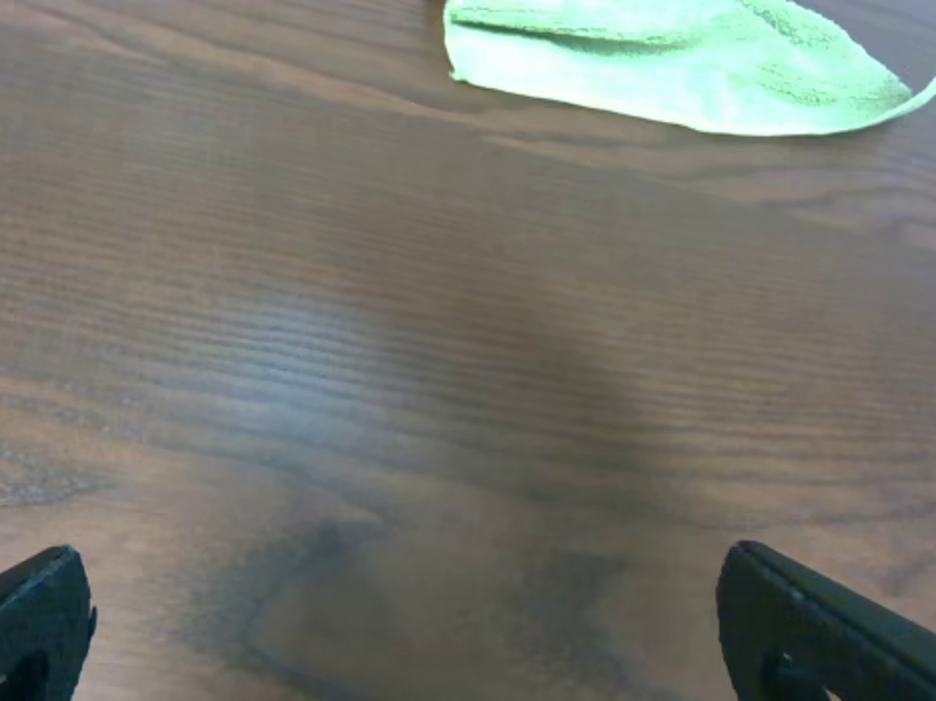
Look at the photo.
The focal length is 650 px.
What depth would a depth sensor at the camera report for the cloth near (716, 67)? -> Roughly 344 mm.
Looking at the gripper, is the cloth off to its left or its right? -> Right.
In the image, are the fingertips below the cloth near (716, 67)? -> Yes.
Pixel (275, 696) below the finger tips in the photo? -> Yes.
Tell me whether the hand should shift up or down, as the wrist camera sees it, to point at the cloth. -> Up.
